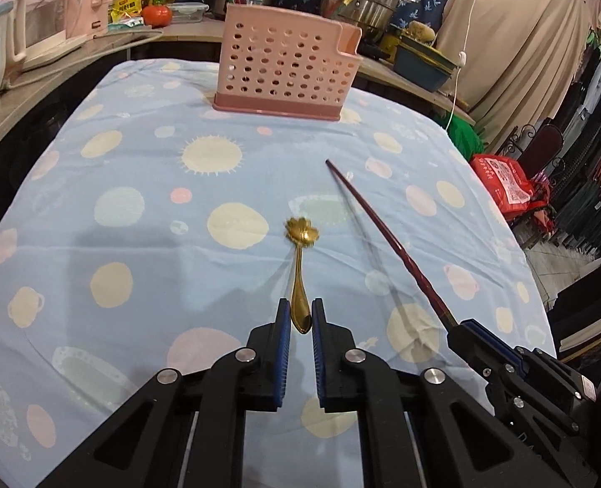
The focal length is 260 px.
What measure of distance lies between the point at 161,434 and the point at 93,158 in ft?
0.896

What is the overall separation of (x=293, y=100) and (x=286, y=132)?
58 mm

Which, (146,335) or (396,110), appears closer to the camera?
(146,335)

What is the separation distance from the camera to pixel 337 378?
0.072 metres

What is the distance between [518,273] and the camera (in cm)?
27.2

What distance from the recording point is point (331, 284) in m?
0.188

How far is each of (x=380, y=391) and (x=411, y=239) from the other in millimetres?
203

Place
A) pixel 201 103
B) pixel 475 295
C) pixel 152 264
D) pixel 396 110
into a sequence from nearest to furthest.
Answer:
pixel 152 264 < pixel 475 295 < pixel 201 103 < pixel 396 110

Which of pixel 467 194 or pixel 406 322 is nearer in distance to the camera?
pixel 406 322

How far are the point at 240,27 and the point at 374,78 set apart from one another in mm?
588

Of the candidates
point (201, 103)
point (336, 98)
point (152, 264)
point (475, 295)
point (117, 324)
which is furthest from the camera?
point (336, 98)

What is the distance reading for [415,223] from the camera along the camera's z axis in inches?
10.04

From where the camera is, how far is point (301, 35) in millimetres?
228

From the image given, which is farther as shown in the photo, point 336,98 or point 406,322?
point 336,98

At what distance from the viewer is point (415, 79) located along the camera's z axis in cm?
65.2

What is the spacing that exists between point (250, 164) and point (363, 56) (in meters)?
0.769

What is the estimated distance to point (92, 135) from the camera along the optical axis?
0.212 metres

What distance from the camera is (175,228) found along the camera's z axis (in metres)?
0.179

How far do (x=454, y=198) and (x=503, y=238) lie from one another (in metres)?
0.112

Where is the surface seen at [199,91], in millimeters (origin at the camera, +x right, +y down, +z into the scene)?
(-151, -227, 313)

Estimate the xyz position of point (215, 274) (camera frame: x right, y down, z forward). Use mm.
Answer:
(-58, 21, 168)

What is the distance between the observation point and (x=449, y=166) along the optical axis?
37.6 cm

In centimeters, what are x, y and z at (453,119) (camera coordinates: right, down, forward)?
(60.2, -48.5, 79.1)
